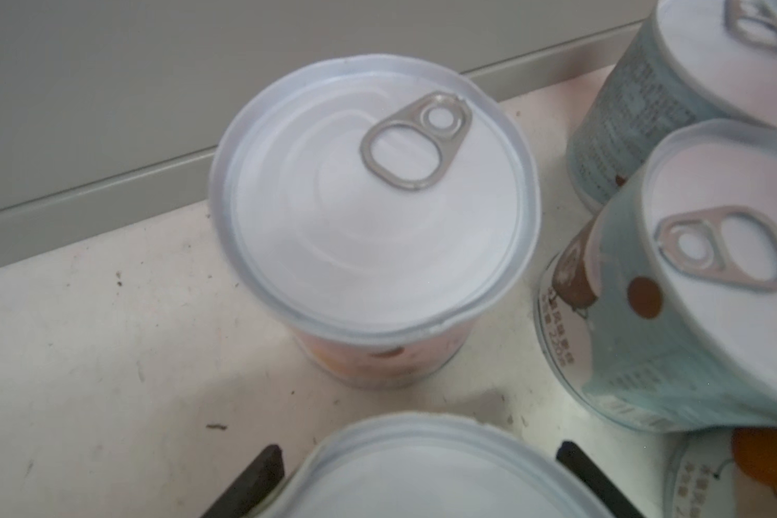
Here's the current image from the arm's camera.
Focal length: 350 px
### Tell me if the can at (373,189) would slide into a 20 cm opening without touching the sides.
Yes

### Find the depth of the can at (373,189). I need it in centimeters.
8.2

